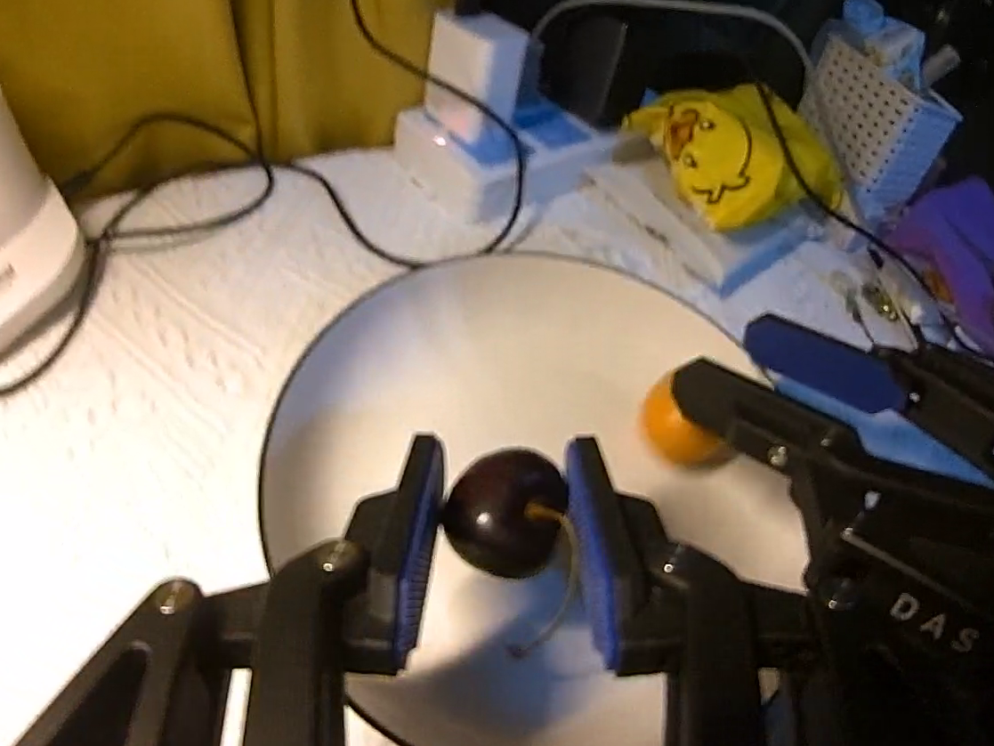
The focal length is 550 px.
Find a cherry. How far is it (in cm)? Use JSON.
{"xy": [504, 523], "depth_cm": 10.0}
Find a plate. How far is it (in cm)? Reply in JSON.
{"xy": [414, 321], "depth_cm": 18.2}
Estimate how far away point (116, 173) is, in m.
0.22
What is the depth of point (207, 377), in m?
0.17
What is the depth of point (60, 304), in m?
0.17
